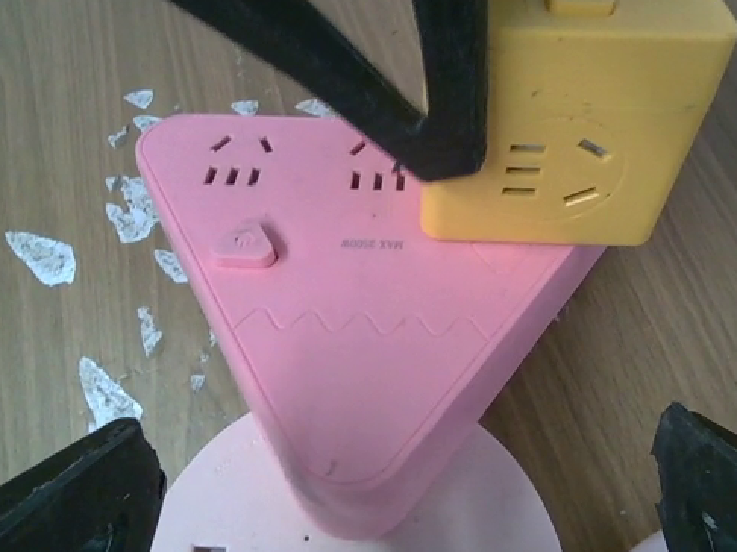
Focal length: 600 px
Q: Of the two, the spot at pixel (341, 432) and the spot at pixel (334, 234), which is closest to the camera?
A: spot at pixel (341, 432)
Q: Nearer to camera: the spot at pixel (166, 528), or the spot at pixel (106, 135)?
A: spot at pixel (166, 528)
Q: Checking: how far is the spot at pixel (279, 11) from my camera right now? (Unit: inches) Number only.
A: 4.2
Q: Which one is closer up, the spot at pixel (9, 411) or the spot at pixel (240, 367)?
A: spot at pixel (240, 367)
